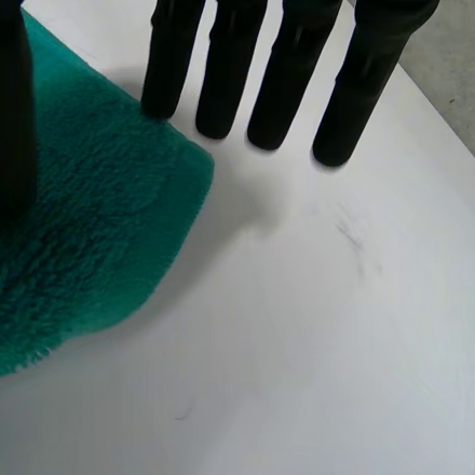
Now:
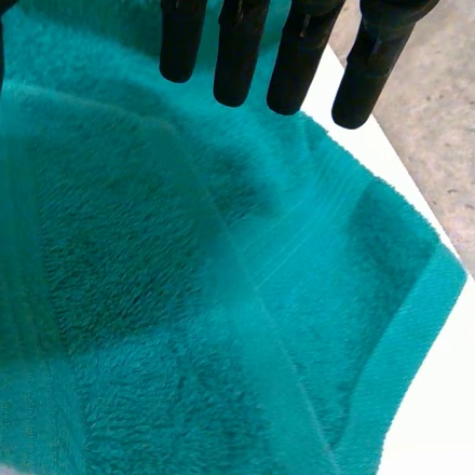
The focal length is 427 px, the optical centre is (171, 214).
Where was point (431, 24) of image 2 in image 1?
out of view
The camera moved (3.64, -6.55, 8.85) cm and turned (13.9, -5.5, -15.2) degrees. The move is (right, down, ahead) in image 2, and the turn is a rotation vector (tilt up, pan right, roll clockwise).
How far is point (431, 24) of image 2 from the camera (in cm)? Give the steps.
Match in image 1: out of view, so can't triangulate
Depth ~ 45.3 cm
